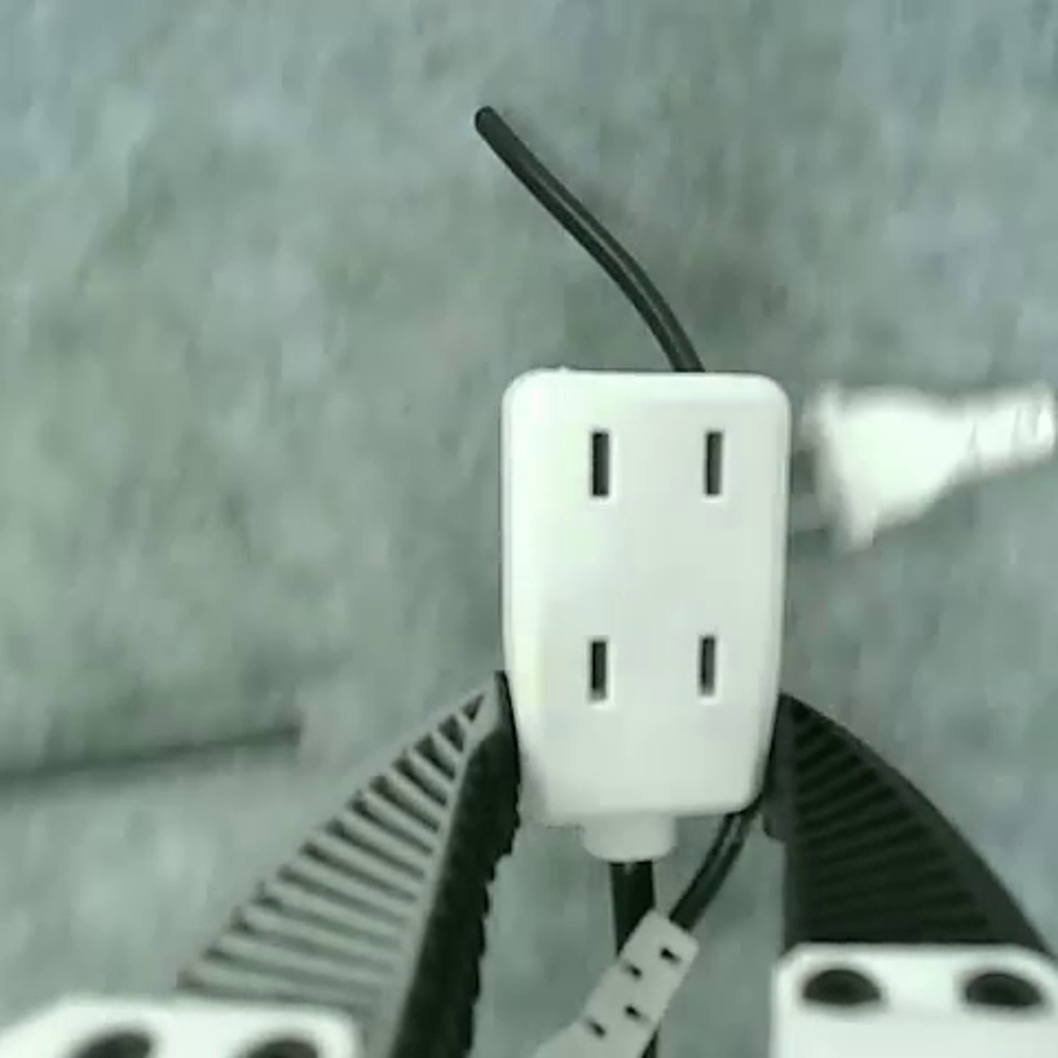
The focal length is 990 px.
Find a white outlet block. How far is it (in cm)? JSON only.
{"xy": [644, 618], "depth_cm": 11.0}
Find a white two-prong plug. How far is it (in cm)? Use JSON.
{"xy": [933, 439], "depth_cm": 16.0}
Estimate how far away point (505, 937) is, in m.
0.156
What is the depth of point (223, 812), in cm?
15.0
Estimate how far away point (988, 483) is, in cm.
17.6
